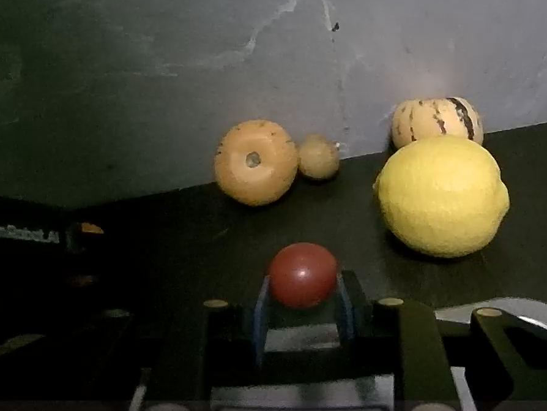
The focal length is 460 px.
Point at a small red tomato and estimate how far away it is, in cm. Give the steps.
Position in the image: (303, 274)
Endpoints: (268, 276), (338, 276)
Apparent size = 338 - 268 = 70 px
Physical size: about 2.4 cm
Distance = focal length * physical size / apparent size = 460 * 2.4 / 70 = 15.8 cm
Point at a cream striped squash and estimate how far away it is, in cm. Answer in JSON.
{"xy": [437, 122], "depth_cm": 21.6}
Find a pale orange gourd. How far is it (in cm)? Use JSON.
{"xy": [255, 162], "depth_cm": 23.8}
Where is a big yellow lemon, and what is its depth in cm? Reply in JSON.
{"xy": [442, 206], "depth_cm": 17.8}
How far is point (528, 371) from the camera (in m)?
0.07
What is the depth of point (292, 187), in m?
0.27
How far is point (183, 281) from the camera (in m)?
0.23
